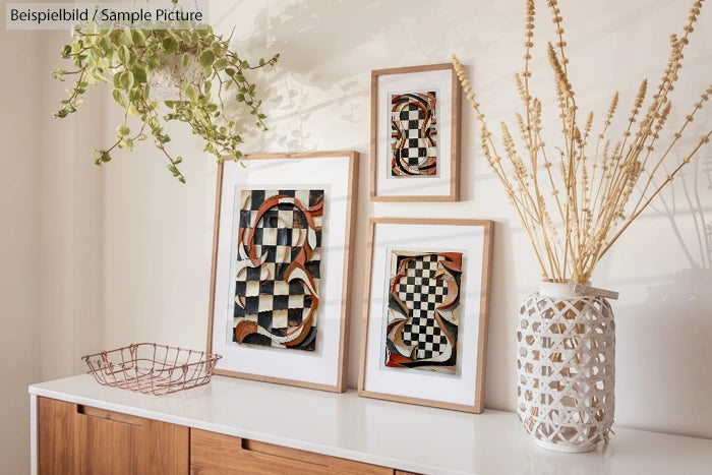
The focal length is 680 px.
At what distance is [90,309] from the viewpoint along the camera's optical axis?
2.48m

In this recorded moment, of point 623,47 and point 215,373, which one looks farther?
point 215,373

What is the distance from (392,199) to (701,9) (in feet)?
2.87

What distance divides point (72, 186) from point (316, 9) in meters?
1.08

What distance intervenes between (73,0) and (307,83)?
41.4 inches

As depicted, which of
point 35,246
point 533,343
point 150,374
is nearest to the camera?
point 533,343

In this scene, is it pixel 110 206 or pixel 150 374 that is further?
pixel 110 206

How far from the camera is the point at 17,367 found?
242 centimetres

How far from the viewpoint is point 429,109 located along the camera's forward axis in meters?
1.86

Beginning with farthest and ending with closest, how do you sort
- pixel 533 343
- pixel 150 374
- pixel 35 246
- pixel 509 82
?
pixel 35 246 > pixel 150 374 > pixel 509 82 > pixel 533 343

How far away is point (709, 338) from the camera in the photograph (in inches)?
61.0

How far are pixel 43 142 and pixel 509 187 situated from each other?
1755mm

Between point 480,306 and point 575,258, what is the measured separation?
32 cm

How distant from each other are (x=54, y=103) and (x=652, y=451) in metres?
2.21

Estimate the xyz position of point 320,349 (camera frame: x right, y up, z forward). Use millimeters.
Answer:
(-102, -325, 1987)

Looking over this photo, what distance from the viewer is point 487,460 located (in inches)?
55.1

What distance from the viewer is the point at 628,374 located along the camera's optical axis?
164cm

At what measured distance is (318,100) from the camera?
205 cm

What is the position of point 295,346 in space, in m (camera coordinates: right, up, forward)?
(-0.18, -0.32, 2.03)

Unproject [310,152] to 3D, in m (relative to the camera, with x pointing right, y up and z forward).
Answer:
(-0.14, 0.26, 2.06)

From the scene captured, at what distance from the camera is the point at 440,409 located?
178 centimetres

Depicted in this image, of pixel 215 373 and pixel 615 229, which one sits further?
pixel 215 373

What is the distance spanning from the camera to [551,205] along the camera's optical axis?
68.1 inches
